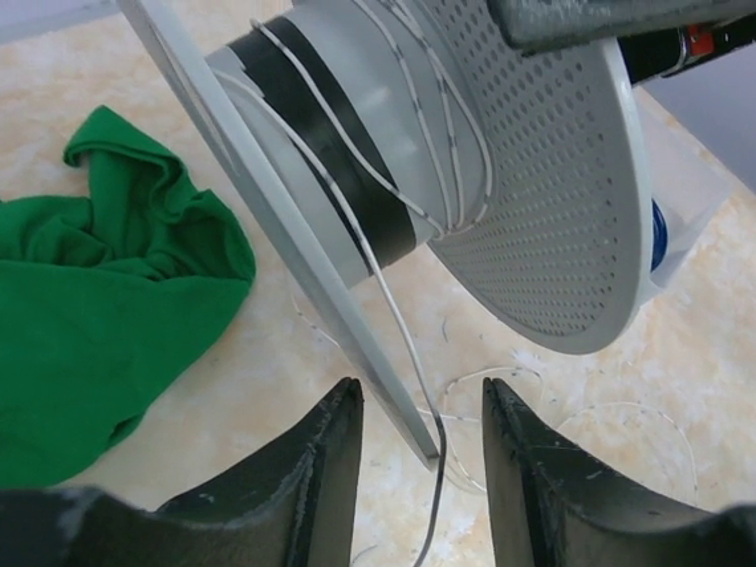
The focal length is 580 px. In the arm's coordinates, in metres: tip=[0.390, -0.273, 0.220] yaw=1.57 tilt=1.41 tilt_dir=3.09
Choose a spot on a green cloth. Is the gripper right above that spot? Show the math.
Green cloth: pixel (39, 304)
Where the gripper would land: (315, 530)
Offset right in the image ≈ -0.148 m
Offset up in the image ≈ 0.084 m
Image right, in the arm's axes = (cos(yaw), sin(yaw)) = (cos(1.57), sin(1.57)) = (0.001, 1.000)
Image up, in the arm's axes = (-sin(yaw), cos(yaw)) = (-1.000, 0.001)
Move = offset right * image right + offset up * image up = -0.148 * (0.001, 1.000) + 0.084 * (-1.000, 0.001) = (-0.084, -0.148) m
New position = tip + move = (0.390, -0.273) + (-0.084, -0.148) = (0.306, -0.421) m
Length of the move = sqrt((-0.084)^2 + (-0.148)^2) = 0.170 m
Lined up (within 0.02 m)? 0.170 >= 0.02, so no
